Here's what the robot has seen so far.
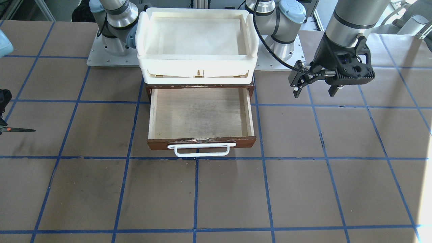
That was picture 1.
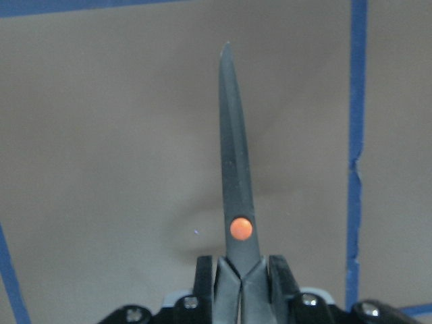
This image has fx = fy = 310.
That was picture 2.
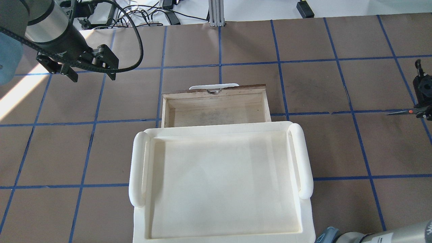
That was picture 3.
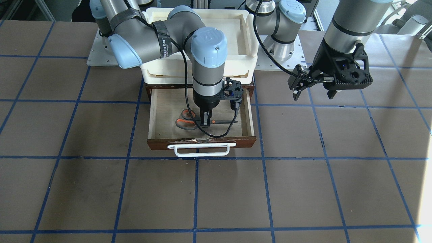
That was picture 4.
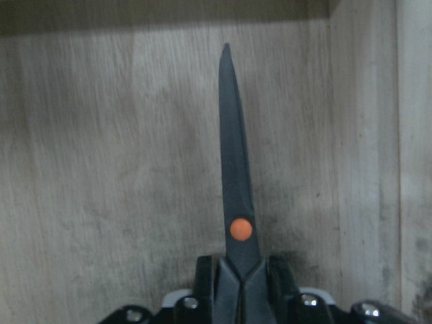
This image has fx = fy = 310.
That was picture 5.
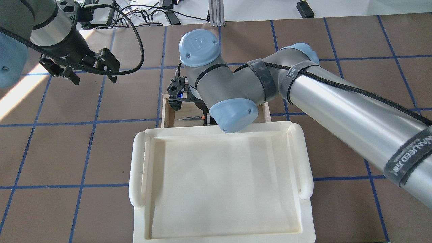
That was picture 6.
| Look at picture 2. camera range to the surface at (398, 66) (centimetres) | 23 |
